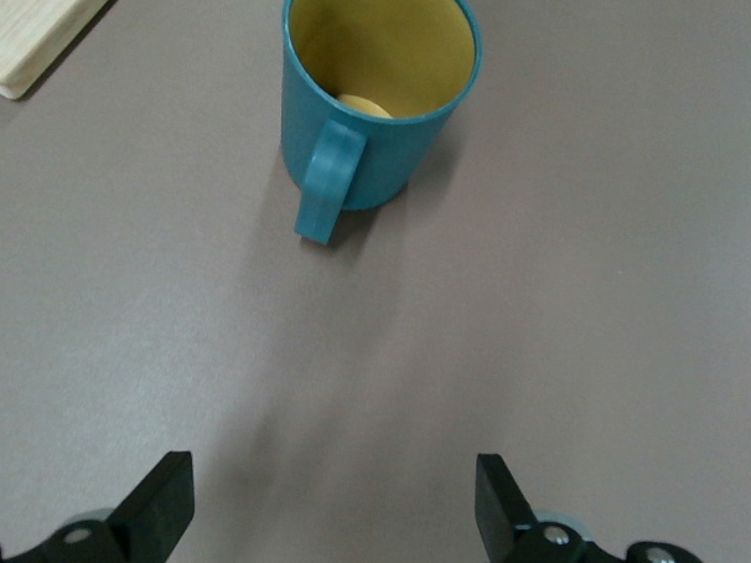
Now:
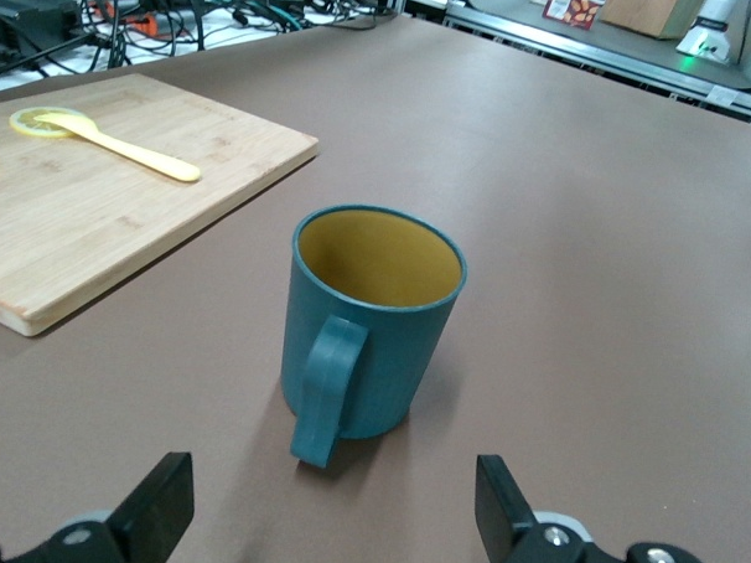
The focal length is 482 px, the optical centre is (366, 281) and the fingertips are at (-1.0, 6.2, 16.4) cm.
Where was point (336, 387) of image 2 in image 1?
[335, 195]
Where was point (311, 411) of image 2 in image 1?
[312, 211]
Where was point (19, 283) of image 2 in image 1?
out of view
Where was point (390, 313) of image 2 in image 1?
[391, 125]
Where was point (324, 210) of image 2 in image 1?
out of view
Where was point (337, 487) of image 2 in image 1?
[337, 254]
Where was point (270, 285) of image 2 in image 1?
[262, 28]
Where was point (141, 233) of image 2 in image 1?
out of view
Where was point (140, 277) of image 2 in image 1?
[109, 15]
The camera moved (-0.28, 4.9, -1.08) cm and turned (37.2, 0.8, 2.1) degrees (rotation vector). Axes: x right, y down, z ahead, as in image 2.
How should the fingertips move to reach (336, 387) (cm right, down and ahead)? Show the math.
In image 1: (335, 195)
Lens distortion: small
With the camera's turn undone = (335, 195) rotated by (-37.2, -0.8, -2.1) degrees = (327, 529)
Parallax in y = 529 - 387 = 142 px
Pixels from centre = 529 - 281 = 248 px
Depth = (focal length * move down - pixels from centre * move ahead) / parallax = (482 * 4.9 - 248 * (-1.08)) / 142 = (2361.8 - (-267.84)) / 142 = 2629.64 / 142 = 18.5 cm
Right of the camera = (x - centre x) * depth / focal length = (336 - 366) * 18.5 / 482 = -1.2 cm
Down from the camera = (y - centre y) * depth / focal length = (387 - 281) * 18.5 / 482 = 4.1 cm
From the fingertips = (right, down, depth) - fingertips = (-1.2, 4.1, 18.5) - (-1.0, 6.2, 16.4) = (-0.2, -2.1, 2.1) cm
Would closing now pinch that exact spot? no
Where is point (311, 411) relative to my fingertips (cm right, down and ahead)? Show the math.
In image 1: (312, 211)
Lens distortion: small
With the camera's turn undone = (312, 211) rotated by (-37.2, -0.8, -2.1) degrees = (301, 550)
Parallax in y = 550 - 411 = 139 px
Pixels from centre = 550 - 281 = 269 px
Depth = (focal length * move down - pixels from centre * move ahead) / parallax = (482 * 4.9 - 269 * (-1.08)) / 139 = (2361.8 - (-290.52)) / 139 = 2652.32 / 139 = 19.1 cm
Right of the camera = (x - centre x) * depth / focal length = (311 - 366) * 19.1 / 482 = -2.2 cm
Down from the camera = (y - centre y) * depth / focal length = (411 - 281) * 19.1 / 482 = 5.2 cm
From the fingertips = (right, down, depth) - fingertips = (-2.2, 5.2, 19.1) - (-1.0, 6.2, 16.4) = (-1.2, -1.0, 2.7) cm
Would closing now pinch that exact spot? no
